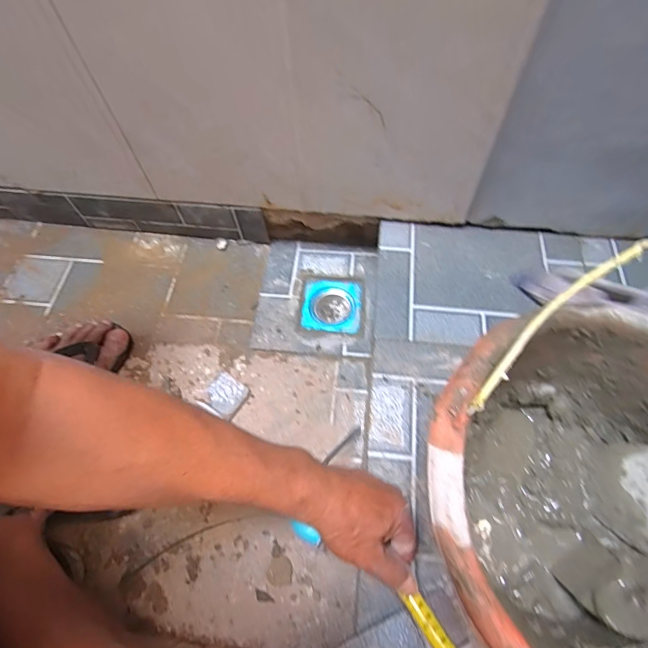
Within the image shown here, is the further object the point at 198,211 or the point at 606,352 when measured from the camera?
the point at 198,211

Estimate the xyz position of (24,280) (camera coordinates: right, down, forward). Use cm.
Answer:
(-53.3, -7.8, 71.9)

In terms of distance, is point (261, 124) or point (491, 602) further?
point (261, 124)

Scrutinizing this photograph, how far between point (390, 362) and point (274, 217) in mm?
334

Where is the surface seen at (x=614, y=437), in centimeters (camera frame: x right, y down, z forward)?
(29.7, 11.7, 41.4)

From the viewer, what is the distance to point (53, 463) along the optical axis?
0.823ft

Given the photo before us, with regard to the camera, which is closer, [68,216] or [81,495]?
[81,495]

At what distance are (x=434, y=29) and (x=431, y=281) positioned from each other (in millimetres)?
307

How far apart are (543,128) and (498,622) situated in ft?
1.68

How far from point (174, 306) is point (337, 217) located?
31.5 centimetres

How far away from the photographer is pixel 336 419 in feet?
1.93

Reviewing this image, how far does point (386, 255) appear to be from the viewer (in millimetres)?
622

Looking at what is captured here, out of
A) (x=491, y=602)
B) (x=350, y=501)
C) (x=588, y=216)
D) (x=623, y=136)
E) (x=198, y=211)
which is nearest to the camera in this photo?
(x=491, y=602)

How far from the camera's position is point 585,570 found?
37.0cm

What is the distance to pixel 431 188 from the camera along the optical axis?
0.58m

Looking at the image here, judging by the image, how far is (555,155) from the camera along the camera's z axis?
0.52 meters

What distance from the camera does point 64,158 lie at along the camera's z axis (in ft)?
2.13

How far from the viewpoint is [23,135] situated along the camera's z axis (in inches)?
24.73

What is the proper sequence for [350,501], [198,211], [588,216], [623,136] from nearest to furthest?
[350,501]
[623,136]
[588,216]
[198,211]

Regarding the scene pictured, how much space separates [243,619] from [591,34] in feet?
2.42

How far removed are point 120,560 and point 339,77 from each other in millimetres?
646

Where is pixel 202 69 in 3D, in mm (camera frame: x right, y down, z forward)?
(-150, -314, 498)

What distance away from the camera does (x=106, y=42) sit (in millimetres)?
474
